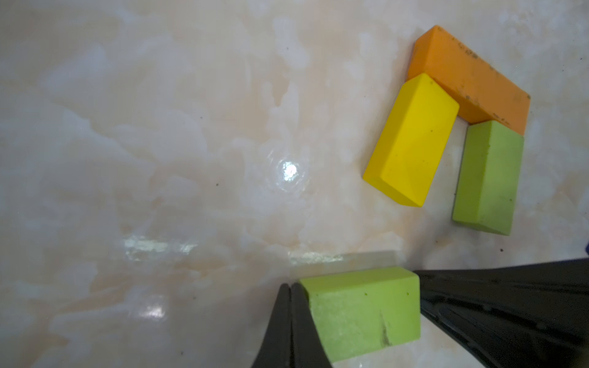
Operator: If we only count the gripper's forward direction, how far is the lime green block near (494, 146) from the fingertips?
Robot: Approx. 5.4cm.
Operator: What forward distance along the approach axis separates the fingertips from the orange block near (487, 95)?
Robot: Approx. 6.8cm.
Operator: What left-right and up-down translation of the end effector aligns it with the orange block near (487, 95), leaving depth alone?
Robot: 11.7cm right, 7.5cm up.
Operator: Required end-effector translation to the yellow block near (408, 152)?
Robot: 5.8cm right, 5.3cm up, 3.5cm forward.
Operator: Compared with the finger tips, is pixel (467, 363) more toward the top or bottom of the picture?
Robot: Bottom.
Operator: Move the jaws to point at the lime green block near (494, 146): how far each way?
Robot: 11.9cm right, 5.0cm up.
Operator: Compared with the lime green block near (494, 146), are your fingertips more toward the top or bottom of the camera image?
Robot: Bottom.
